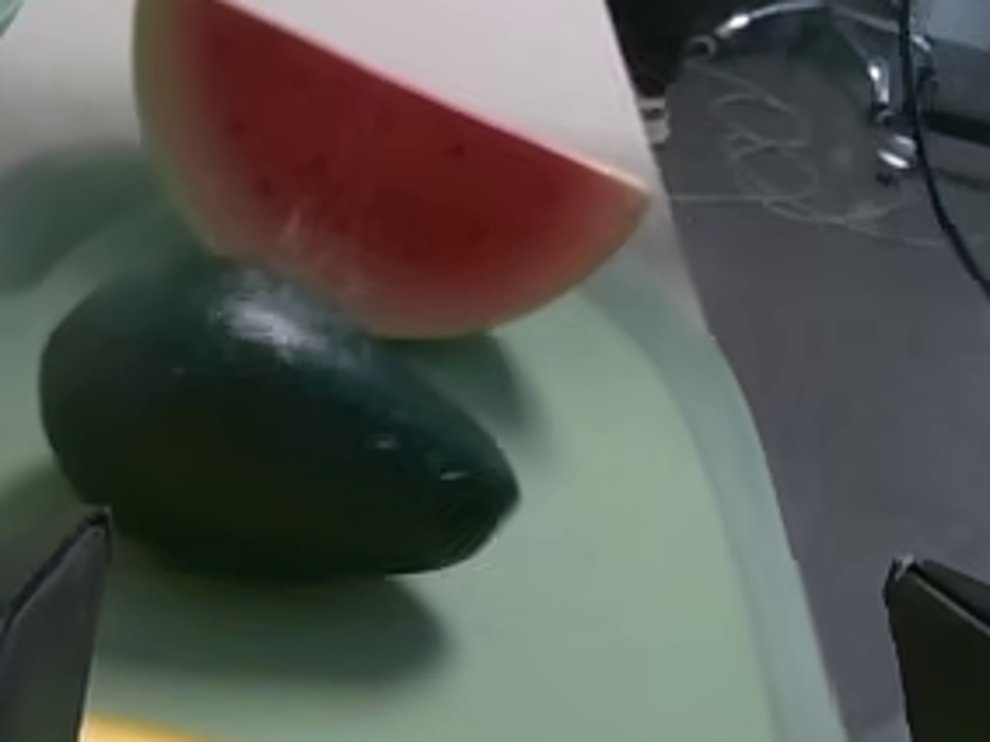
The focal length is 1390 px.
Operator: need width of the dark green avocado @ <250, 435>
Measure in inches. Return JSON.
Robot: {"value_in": 2.2}
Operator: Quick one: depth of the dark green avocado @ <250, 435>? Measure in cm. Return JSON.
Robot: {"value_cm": 25.2}
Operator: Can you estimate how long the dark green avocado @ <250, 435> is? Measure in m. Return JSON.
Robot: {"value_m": 0.081}
